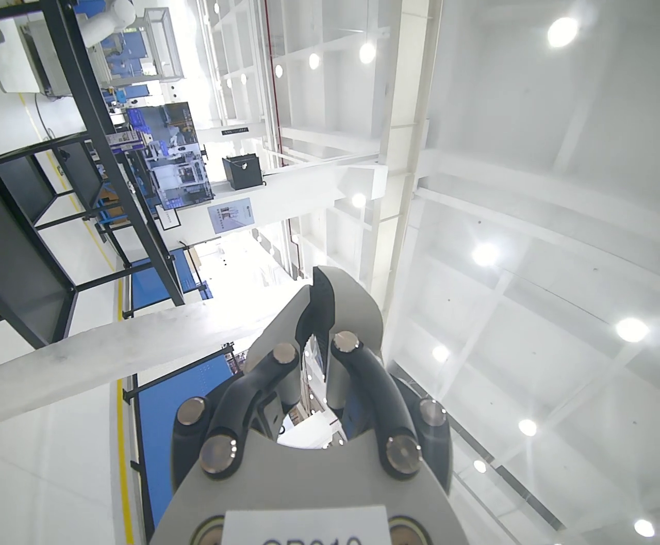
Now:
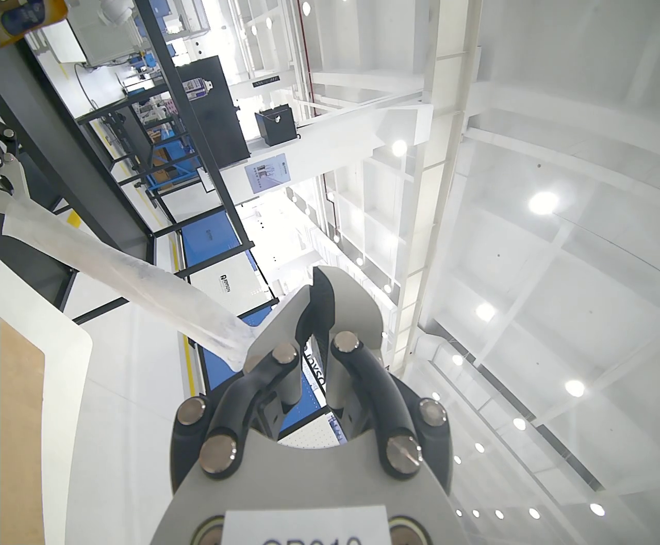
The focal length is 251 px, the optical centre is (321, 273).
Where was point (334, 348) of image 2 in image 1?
on the gripper
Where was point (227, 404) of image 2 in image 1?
on the gripper
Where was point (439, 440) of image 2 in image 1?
on the gripper
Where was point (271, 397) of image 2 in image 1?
on the gripper
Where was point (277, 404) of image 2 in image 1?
on the gripper
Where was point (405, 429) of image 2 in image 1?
on the gripper
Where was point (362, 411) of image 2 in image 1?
on the gripper
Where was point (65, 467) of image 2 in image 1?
out of view
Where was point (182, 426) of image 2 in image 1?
on the gripper
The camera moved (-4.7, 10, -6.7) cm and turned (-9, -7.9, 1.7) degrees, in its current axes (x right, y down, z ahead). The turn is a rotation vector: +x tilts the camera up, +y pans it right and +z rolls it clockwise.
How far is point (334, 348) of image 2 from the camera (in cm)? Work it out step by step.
In image 1: it moves with the camera, so can't triangulate
Depth by eye ≈ 8.4 cm
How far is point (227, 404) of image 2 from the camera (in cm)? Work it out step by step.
In image 1: it moves with the camera, so can't triangulate
Depth by eye ≈ 6.8 cm
